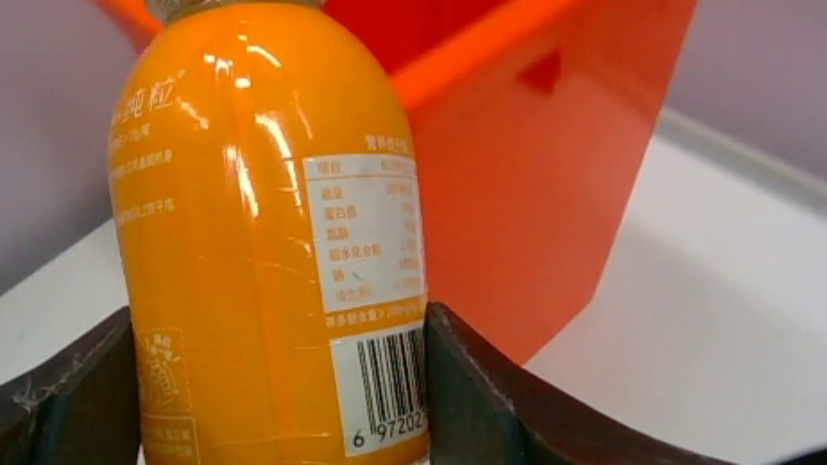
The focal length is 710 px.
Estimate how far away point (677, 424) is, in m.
0.524
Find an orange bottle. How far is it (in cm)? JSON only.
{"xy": [265, 197], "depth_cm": 12.0}
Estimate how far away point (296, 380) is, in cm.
11.6
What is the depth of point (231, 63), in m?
0.126
